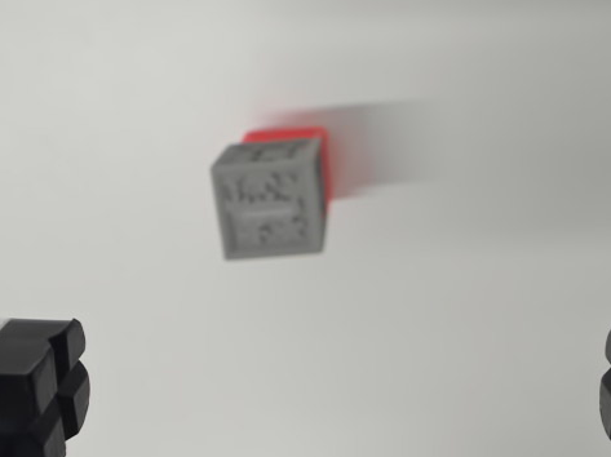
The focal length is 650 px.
[request] Width of the grey cube please.
Options: 9.9 cm | 5.7 cm
[reply] 5.7 cm
